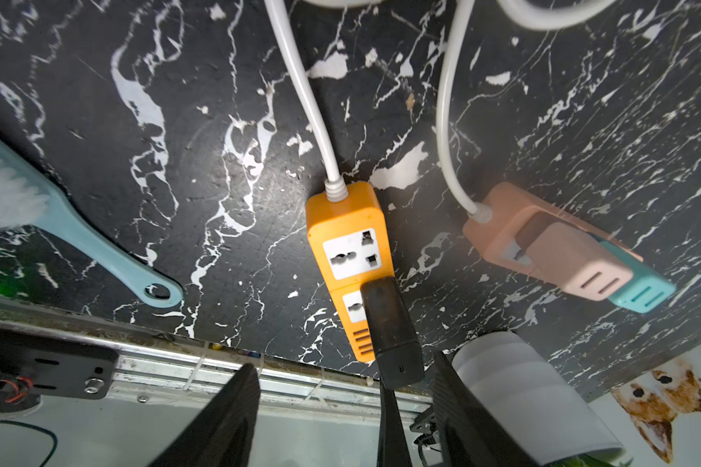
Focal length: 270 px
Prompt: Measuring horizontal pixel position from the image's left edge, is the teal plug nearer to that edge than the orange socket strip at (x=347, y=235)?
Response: no

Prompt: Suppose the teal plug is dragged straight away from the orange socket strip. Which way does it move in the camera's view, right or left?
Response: right

